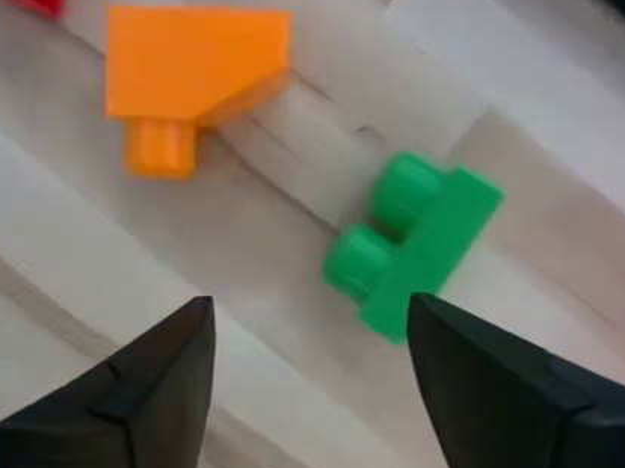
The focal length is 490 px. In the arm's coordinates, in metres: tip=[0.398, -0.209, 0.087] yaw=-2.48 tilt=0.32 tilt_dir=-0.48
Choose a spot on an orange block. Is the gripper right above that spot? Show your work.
Orange block: pixel (198, 59)
Spot straight below the gripper: (331, 274)
Gap right in the picture ≈ -0.046 m
Gap up in the picture ≈ 0.075 m
Picture right, in the arm's axes = (cos(yaw), sin(yaw)) = (cos(-2.48), sin(-2.48)) = (-0.789, -0.614)
Picture up, in the arm's axes = (-sin(yaw), cos(yaw)) = (0.614, -0.789)
Move = gap right * picture right + gap up * picture up = -0.046 * (-0.789, -0.614) + 0.075 * (0.614, -0.789) = (0.082, -0.031) m
Goal = tip + move = (0.398, -0.209) + (0.082, -0.031) = (0.480, -0.240) m
Distance to move = sqrt(0.082^2 + (-0.031)^2) = 0.088 m
Lined up (within 0.02 m)? 0.088 >= 0.02, so no
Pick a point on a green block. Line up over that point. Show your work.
Green block: pixel (393, 261)
Spot straight below the gripper: (331, 274)
Gap right in the picture ≈ 0.022 m
Gap up in the picture ≈ 0.006 m
Picture right, in the arm's axes = (cos(yaw), sin(yaw)) = (cos(-2.48), sin(-2.48)) = (-0.789, -0.614)
Picture up, in the arm's axes = (-sin(yaw), cos(yaw)) = (0.614, -0.789)
Move = gap right * picture right + gap up * picture up = 0.022 * (-0.789, -0.614) + 0.006 * (0.614, -0.789) = (-0.014, -0.018) m
Goal = tip + move = (0.398, -0.209) + (-0.014, -0.018) = (0.384, -0.227) m
Distance to move = sqrt((-0.014)^2 + (-0.018)^2) = 0.023 m
Lined up already (within 0.02 m)? 0.023 >= 0.02, so no
